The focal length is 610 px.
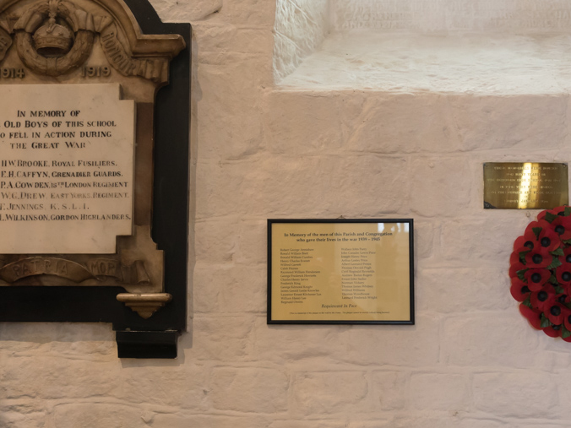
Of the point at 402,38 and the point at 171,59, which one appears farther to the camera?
the point at 402,38

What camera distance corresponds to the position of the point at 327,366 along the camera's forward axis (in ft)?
6.90

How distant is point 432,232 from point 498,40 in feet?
3.26

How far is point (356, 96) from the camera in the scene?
2.18 m

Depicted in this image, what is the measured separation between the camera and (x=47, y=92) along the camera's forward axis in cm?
214

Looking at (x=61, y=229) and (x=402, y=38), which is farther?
(x=402, y=38)

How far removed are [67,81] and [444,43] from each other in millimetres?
1546

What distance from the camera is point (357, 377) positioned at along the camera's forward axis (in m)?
2.10

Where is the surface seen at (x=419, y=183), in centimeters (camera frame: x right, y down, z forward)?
(47, -11, 216)

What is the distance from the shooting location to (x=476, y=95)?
219 cm

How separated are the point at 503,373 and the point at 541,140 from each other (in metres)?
0.82

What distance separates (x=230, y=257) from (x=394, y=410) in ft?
2.49

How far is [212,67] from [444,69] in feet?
2.95

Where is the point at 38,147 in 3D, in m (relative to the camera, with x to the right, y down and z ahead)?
(-0.88, -0.24, 2.11)

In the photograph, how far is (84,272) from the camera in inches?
81.2

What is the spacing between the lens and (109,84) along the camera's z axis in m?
2.13

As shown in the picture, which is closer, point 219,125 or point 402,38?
point 219,125

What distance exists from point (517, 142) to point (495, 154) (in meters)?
0.09

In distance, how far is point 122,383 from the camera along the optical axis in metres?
2.09

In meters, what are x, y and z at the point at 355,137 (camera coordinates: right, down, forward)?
(0.25, -0.27, 2.17)

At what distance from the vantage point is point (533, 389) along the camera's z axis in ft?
6.91
